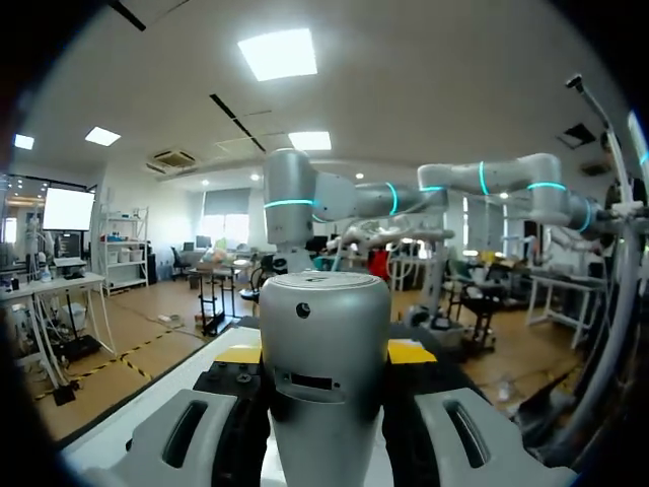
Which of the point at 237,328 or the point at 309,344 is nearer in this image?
the point at 309,344

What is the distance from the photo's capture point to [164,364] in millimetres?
1236

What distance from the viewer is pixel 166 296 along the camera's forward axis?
9.946 feet

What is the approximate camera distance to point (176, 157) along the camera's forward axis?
3057mm

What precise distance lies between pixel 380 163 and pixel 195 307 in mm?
4065

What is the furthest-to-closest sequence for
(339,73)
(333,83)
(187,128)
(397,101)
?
(187,128)
(397,101)
(333,83)
(339,73)

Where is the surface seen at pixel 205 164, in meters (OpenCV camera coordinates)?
(-2.600, -1.804, 3.701)

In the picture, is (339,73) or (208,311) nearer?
(339,73)

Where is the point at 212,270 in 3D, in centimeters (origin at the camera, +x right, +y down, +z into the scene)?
(-116.3, 19.3, 190.8)

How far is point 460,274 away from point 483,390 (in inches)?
53.44

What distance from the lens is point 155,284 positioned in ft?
11.937

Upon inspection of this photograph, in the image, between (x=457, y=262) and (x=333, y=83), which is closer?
(x=333, y=83)

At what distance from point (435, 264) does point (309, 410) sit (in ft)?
7.428

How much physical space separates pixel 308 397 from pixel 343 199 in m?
0.413

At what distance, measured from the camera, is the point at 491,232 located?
12.137ft

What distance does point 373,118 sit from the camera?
2314mm

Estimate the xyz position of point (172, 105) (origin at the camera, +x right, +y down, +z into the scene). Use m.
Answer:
(-1.835, -1.712, 1.559)

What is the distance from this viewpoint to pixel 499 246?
3671mm

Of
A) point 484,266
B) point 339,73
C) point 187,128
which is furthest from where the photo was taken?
point 484,266

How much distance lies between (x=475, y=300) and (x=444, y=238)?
37.25 inches

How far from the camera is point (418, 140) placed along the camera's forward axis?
9.025 feet

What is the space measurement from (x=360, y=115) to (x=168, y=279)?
5399 millimetres

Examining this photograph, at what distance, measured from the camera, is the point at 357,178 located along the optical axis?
4.496 m
